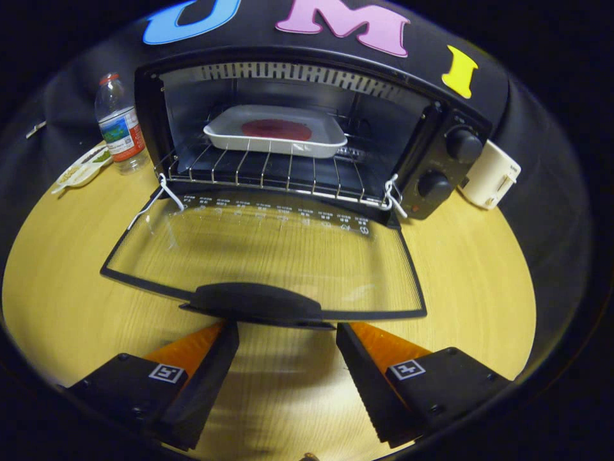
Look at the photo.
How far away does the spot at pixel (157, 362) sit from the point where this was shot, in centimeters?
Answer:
~6.0 cm.
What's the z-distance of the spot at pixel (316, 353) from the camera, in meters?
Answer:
~0.140 m.
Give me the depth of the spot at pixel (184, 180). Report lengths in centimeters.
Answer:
~19.5 cm.
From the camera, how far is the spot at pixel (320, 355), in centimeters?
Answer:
~14.0 cm.
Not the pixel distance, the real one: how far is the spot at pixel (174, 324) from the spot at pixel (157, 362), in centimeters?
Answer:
~7.7 cm.
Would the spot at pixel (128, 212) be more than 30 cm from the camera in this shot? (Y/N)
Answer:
N.
